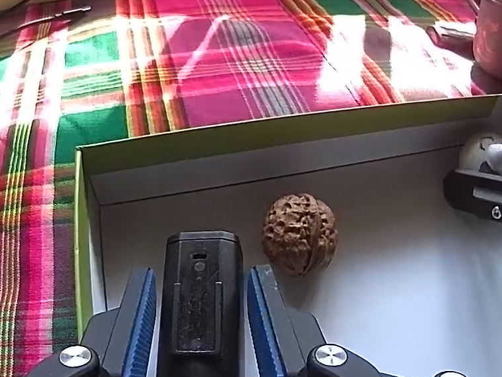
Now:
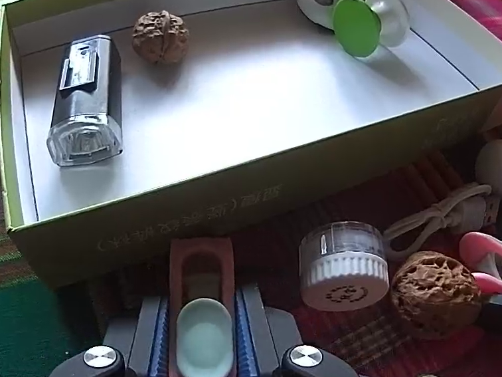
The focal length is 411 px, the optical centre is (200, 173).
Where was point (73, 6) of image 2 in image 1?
[176, 157]
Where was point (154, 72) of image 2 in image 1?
[284, 279]
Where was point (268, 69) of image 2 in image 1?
[420, 285]
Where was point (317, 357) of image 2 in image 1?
on the gripper
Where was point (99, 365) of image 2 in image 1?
on the gripper
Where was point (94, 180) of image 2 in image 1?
out of view
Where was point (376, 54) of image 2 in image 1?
out of view
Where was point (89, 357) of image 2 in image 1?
on the gripper
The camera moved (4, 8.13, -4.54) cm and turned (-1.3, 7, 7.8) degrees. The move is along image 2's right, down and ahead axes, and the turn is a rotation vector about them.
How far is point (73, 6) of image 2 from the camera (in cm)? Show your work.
Same point in image 1: (176, 157)
Lens distortion: too large to triangulate
Estimated depth ≈ 19.8 cm
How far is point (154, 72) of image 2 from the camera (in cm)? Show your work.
Same point in image 1: (284, 279)
Lens distortion: small
Corrected for the turn = (284, 279) rotated by (1.3, -7, -7.8) degrees = (245, 259)
Parallax in y = 259 - 72 = 187 px
Pixels from centre = 259 - 173 = 86 px
Depth = (focal length · move down - pixels from centre · move ahead) / parallax = (411 · 8.13 - 86 · (-4.54)) / 187 = (3341.43 - (-390.44)) / 187 = 3731.87 / 187 = 20.0 cm
